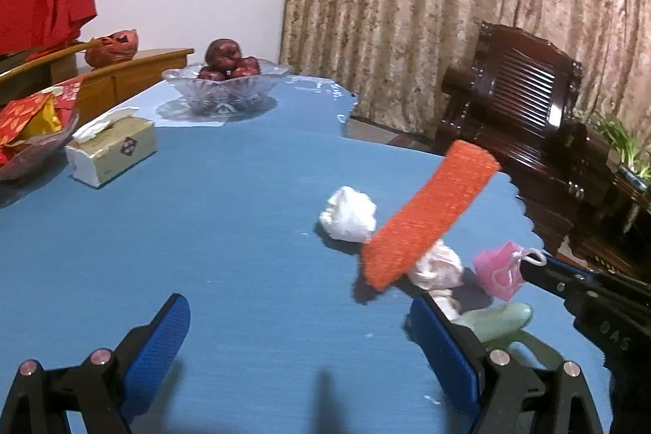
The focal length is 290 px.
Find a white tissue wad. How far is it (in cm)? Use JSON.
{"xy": [347, 217], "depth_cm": 25.2}
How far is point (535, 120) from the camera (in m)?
1.222
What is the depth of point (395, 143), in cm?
184.8
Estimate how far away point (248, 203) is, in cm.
31.5
